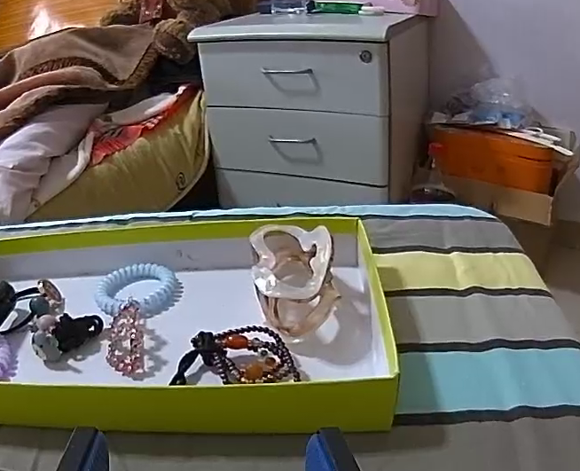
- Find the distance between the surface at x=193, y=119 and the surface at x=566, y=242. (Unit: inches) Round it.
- I'd say 40 in.
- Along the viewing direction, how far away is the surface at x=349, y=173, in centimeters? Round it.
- 107 cm, roughly.
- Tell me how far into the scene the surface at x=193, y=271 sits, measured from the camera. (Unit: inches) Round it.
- It's about 14 in away.
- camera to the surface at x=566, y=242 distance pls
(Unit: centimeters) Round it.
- It's about 136 cm away.
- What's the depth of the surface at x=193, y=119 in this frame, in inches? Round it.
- Approximately 45 in.
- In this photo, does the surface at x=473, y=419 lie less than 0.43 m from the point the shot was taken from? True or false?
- true
